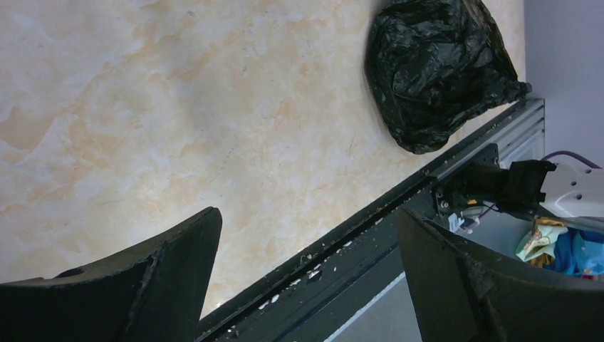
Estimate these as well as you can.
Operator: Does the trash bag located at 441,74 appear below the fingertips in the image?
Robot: No.
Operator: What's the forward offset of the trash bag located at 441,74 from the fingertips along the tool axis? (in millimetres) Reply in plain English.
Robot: The forward distance from the fingertips along the gripper's pointing direction to the trash bag located at 441,74 is 312 mm.
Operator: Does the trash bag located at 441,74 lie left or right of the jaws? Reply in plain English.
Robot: The trash bag located at 441,74 lies to the gripper's right.
